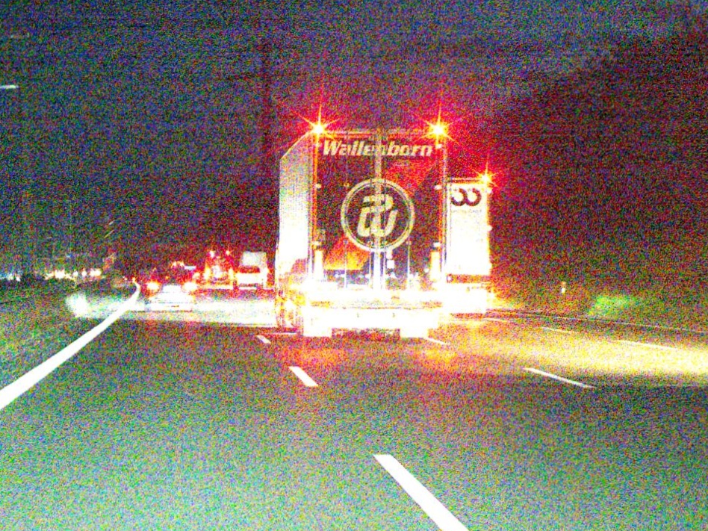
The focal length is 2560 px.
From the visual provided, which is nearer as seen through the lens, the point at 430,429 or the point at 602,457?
the point at 602,457

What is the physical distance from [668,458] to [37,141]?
5751 centimetres

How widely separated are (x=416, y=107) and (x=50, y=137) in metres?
32.9

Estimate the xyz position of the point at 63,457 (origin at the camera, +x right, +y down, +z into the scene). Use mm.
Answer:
(-2330, 1535, 20469)

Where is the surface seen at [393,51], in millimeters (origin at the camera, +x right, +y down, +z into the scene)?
(691, -3805, 45933)

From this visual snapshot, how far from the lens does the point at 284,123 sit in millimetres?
45812

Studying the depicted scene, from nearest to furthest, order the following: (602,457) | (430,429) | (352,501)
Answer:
(352,501), (602,457), (430,429)

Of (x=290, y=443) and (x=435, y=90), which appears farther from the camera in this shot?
(x=435, y=90)

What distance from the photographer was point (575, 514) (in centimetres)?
1617

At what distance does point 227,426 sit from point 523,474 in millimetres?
5867

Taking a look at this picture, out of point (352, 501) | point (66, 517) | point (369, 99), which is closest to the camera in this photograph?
point (66, 517)

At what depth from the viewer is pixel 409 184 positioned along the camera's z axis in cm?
4600

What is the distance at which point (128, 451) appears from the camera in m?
21.2

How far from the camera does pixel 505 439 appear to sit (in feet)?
76.0

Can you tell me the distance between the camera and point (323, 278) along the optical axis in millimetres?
49492

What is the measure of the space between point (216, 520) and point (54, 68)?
6293cm

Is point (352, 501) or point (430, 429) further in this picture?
point (430, 429)

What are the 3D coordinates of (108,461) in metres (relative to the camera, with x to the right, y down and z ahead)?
(-1.94, 1.54, 20.19)

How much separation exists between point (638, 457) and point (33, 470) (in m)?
5.04

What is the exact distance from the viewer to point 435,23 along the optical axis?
4574 centimetres

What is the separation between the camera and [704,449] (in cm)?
2217

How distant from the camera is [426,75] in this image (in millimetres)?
45812

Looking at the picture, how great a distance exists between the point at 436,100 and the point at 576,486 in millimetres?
28061
